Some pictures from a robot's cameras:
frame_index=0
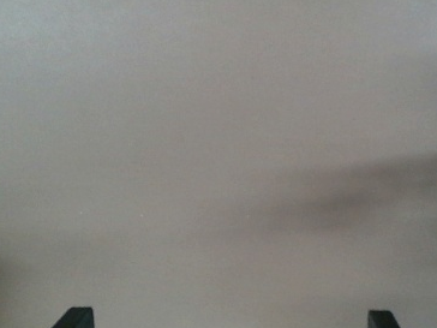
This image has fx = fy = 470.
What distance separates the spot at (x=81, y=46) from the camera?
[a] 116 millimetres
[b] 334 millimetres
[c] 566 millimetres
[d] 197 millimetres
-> c
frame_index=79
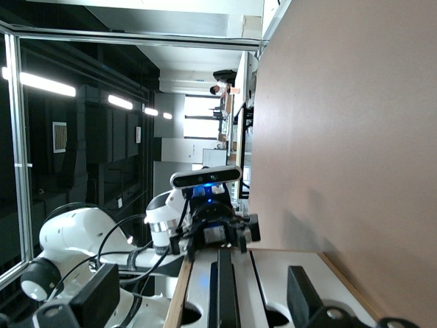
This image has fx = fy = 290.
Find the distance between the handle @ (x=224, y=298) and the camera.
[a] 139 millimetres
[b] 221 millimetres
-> b
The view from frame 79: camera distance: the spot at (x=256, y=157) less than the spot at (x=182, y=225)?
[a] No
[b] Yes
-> a
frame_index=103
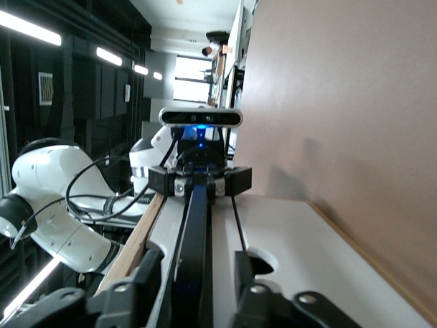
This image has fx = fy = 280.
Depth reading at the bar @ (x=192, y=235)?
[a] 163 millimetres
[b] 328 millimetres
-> a
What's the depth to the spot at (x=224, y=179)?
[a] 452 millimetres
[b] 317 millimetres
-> b
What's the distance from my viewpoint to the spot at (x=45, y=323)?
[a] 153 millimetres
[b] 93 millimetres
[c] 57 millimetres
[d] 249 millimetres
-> b
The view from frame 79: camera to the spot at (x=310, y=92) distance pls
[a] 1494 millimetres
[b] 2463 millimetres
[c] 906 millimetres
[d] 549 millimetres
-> d
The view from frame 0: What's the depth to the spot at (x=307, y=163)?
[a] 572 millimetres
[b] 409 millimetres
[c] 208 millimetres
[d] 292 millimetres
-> a
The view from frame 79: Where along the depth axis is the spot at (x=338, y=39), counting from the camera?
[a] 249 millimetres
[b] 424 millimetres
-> b
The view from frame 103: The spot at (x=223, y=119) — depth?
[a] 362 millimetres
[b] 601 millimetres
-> a
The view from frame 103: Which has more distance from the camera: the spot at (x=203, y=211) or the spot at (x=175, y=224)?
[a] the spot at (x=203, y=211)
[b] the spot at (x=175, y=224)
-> b
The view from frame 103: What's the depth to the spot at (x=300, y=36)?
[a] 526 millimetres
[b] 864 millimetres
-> a
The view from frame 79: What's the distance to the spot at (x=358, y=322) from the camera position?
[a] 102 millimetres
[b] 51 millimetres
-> a
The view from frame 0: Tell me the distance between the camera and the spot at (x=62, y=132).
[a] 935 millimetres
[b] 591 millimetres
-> b
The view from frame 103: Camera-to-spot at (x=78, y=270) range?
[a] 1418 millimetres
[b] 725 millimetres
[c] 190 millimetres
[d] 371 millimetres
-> b
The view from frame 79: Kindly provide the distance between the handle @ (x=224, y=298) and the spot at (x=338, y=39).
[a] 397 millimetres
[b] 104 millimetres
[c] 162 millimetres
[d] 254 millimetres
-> a
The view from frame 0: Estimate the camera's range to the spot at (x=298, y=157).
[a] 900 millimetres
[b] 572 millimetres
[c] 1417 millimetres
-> b
